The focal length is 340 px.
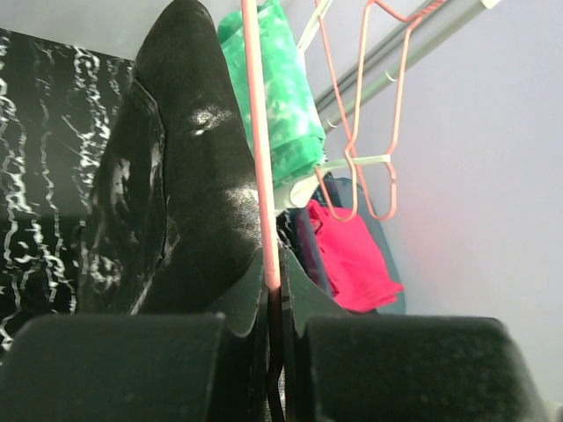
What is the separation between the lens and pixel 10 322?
0.431m

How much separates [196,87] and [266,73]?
0.785 ft

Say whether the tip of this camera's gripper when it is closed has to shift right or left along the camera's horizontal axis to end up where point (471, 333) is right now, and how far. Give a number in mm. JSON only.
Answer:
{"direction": "right", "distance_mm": 20}

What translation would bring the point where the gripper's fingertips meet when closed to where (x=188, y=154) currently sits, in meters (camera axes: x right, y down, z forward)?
(-0.049, -0.051, 0.035)

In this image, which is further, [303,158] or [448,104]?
[448,104]

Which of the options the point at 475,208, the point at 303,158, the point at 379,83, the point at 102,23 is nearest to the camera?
the point at 303,158

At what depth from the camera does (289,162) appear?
1.339 ft

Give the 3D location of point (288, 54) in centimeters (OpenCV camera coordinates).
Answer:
(0.8, -19.8, 42.1)

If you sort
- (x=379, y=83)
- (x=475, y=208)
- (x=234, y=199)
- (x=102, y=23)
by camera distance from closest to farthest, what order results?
1. (x=234, y=199)
2. (x=379, y=83)
3. (x=102, y=23)
4. (x=475, y=208)

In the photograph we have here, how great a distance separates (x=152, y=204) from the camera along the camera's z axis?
0.197m

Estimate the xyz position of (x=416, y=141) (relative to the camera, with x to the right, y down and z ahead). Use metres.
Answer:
(0.315, -0.172, 0.805)

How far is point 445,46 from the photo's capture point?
2.452ft

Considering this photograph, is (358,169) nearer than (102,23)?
No

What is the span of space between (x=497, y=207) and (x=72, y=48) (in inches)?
34.19

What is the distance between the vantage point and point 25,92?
54.6cm

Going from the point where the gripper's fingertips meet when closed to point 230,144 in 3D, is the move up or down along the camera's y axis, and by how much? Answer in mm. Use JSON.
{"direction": "up", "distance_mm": 57}

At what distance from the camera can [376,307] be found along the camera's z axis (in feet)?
2.543

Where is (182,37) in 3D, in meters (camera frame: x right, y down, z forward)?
(-0.061, -0.108, 0.208)

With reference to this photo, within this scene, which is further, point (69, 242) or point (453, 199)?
point (453, 199)

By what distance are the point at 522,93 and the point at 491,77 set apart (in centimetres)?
7.0

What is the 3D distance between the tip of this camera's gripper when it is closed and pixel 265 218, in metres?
0.043

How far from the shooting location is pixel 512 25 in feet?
2.147

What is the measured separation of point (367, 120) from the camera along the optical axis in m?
0.906

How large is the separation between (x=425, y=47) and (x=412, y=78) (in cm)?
39.7

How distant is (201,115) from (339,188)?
78.3 cm

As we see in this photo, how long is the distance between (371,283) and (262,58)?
55.6 centimetres

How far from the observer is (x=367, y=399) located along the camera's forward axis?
29 millimetres
